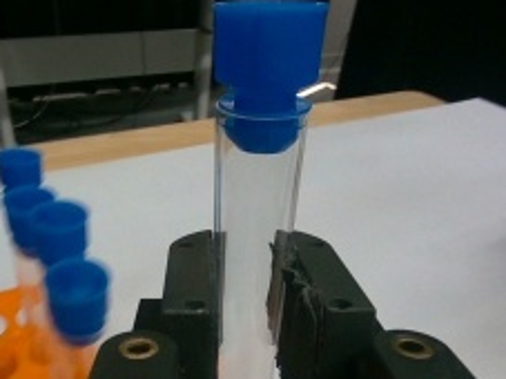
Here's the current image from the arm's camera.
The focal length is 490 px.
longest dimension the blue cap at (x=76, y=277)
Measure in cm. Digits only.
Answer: 2.2
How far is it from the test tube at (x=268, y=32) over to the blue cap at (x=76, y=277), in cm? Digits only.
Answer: 8.1
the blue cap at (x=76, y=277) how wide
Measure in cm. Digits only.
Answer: 1.4
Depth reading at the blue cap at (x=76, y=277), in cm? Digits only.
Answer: 12.1
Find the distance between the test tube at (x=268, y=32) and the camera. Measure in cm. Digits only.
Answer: 5.7
